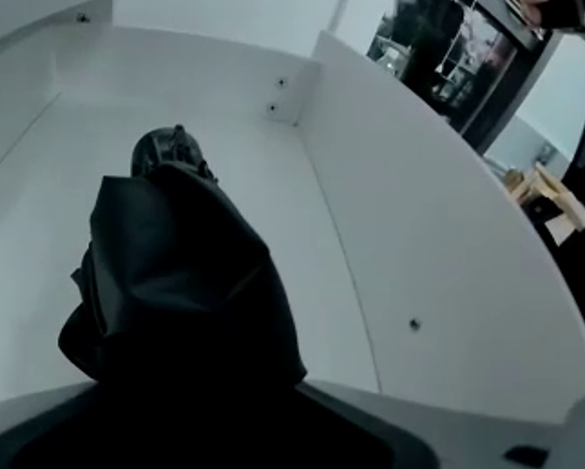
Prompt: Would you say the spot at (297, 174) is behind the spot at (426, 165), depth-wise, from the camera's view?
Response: yep

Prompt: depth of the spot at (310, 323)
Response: 6.7 inches

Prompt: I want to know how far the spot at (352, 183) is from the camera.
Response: 8.8 inches

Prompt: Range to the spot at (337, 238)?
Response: 8.9 inches

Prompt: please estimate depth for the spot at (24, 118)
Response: 6.4 inches

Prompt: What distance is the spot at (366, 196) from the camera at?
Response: 8.1 inches

